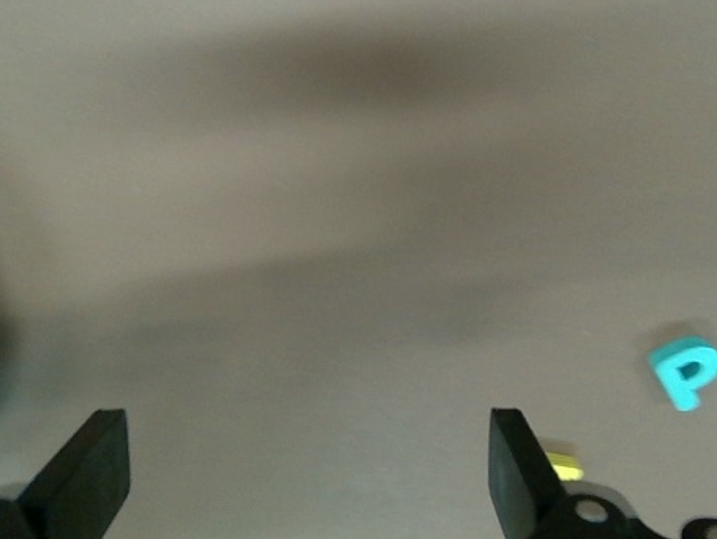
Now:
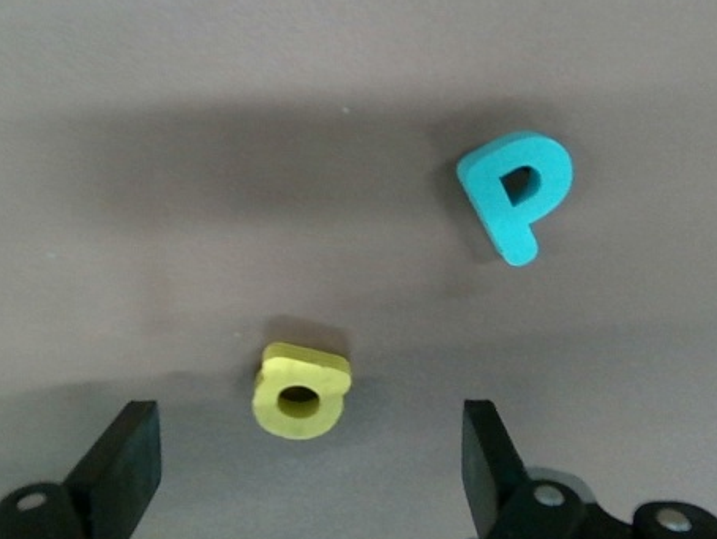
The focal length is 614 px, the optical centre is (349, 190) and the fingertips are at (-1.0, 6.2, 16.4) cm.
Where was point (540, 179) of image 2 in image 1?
[703, 367]
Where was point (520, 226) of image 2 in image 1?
[687, 391]
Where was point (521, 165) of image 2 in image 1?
[692, 361]
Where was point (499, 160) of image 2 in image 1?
[678, 358]
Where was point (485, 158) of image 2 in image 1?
[669, 357]
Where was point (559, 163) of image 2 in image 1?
[715, 359]
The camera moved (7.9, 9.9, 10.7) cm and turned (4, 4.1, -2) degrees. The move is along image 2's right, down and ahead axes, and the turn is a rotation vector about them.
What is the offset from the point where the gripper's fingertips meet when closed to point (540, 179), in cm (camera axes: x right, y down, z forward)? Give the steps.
In image 1: (703, 367)
Lens distortion: small
With the camera's turn undone = (703, 367) rotated by (-4, -4.1, 2) degrees = (647, 418)
Parallax in y = 418 - 179 = 239 px
Pixels from centre = 418 - 190 = 228 px
Depth = (focal length * move down - pixels from centre * move ahead) / parallax = (614 * 9.9 - 228 * 10.7) / 239 = (6078.6 - 2439.6) / 239 = 3639 / 239 = 15.2 cm
Right of the camera = (x - centre x) * depth / focal length = (540 - 349) * 15.2 / 614 = 4.7 cm
Down from the camera = (y - centre y) * depth / focal length = (179 - 190) * 15.2 / 614 = -0.3 cm
From the fingertips = (right, down, depth) - fingertips = (4.7, -0.3, 15.2) - (-1.0, 6.2, 16.4) = (5.7, -6.5, -1.2) cm
Between the fingers? no
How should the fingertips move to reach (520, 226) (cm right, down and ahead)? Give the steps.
In image 1: (687, 391)
Lens distortion: small
With the camera's turn undone = (687, 391) rotated by (-4, -4.1, 2) degrees = (632, 442)
Parallax in y = 442 - 226 = 216 px
Pixels from centre = 442 - 190 = 252 px
Depth = (focal length * move down - pixels from centre * move ahead) / parallax = (614 * 9.9 - 252 * 10.7) / 216 = (6078.6 - 2696.4) / 216 = 3382.2 / 216 = 15.7 cm
Right of the camera = (x - centre x) * depth / focal length = (520 - 349) * 15.7 / 614 = 4.4 cm
Down from the camera = (y - centre y) * depth / focal length = (226 - 190) * 15.7 / 614 = 0.9 cm
From the fingertips = (right, down, depth) - fingertips = (4.4, 0.9, 15.7) - (-1.0, 6.2, 16.4) = (5.4, -5.3, -0.7) cm
Between the fingers? no
